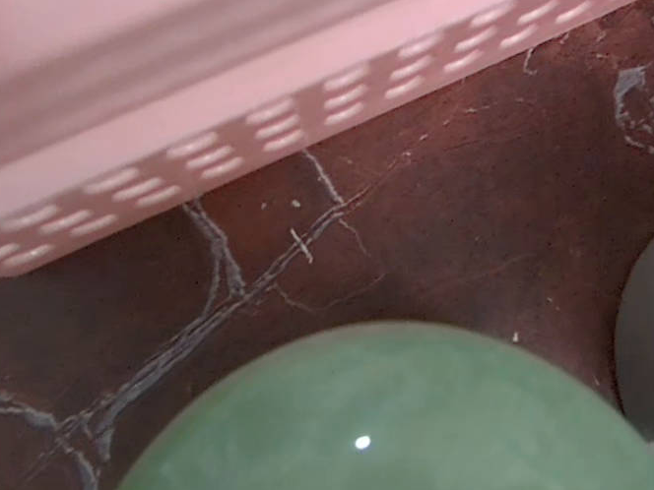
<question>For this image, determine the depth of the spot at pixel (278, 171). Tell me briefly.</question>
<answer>Depth: 17 cm.</answer>
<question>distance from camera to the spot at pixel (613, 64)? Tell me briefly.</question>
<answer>I'd estimate 17 cm.</answer>
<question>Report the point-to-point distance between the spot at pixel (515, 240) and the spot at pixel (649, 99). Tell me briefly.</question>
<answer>About 5 cm apart.</answer>
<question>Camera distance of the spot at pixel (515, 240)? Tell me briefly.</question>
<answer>About 17 cm.</answer>
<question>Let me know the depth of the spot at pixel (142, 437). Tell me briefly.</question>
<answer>Looks like 17 cm.</answer>
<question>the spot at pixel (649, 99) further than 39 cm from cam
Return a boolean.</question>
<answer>False</answer>
